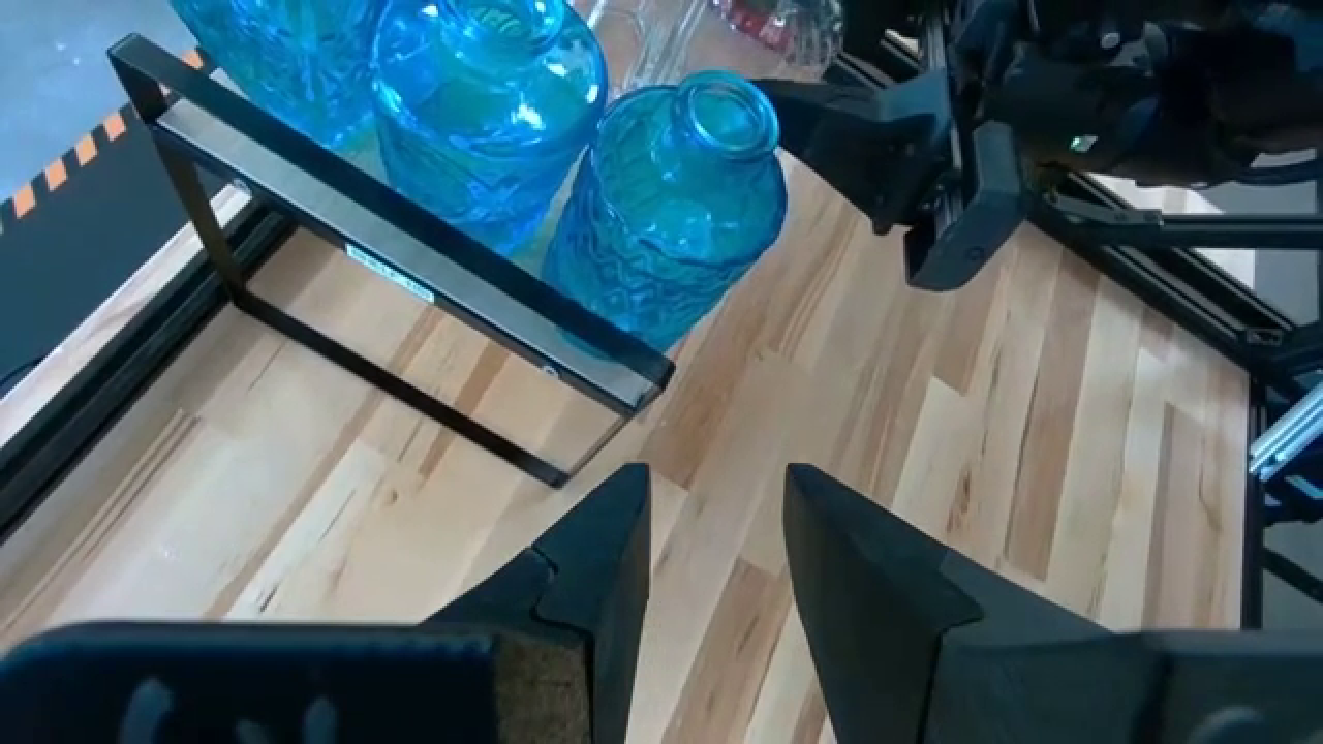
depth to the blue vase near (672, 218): 0.184 m
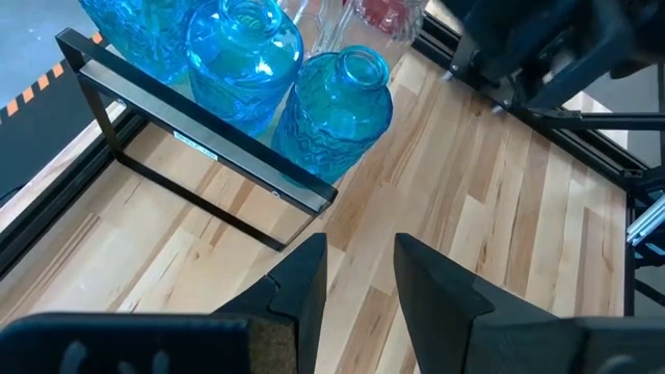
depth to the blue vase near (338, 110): 0.185 m
